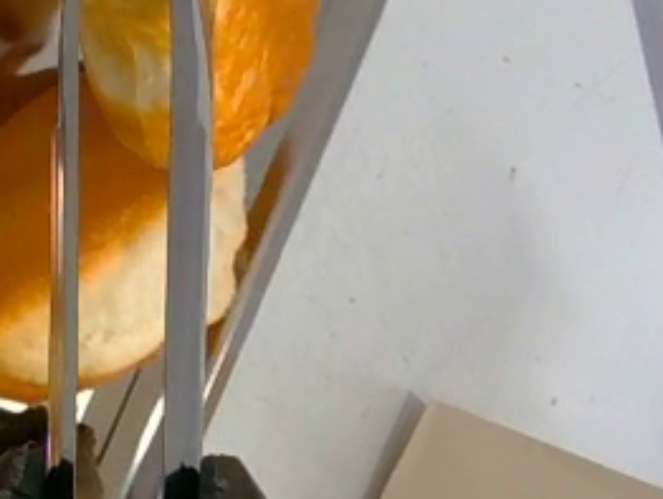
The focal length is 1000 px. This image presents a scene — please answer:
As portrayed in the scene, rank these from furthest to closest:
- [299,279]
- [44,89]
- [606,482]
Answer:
1. [606,482]
2. [299,279]
3. [44,89]

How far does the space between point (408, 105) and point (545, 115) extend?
0.506ft

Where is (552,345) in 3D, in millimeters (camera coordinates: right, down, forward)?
(152, 69, 726)

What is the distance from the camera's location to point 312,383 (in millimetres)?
496

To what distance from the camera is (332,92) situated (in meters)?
0.45

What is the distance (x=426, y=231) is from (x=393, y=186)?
0.149 feet

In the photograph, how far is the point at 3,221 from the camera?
0.28 m

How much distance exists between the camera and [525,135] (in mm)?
629

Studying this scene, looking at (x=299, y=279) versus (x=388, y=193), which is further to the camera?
(x=388, y=193)

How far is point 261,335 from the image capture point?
1.496 feet

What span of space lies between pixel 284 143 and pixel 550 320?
33.7 centimetres

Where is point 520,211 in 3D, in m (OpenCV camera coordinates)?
(0.113, -0.022, 0.643)

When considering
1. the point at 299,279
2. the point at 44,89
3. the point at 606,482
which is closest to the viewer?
the point at 44,89

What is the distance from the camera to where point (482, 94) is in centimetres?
57.7

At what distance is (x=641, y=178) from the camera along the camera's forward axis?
796 millimetres

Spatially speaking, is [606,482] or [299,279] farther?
[606,482]

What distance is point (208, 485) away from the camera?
0.405ft

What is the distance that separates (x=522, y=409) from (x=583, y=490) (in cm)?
18.7

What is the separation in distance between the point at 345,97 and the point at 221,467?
339 mm

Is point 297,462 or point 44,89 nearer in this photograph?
point 44,89

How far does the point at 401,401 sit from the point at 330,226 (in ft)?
0.44

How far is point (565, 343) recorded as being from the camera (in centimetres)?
74.2

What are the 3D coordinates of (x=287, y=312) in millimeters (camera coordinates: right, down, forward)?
(-21, 30, 469)
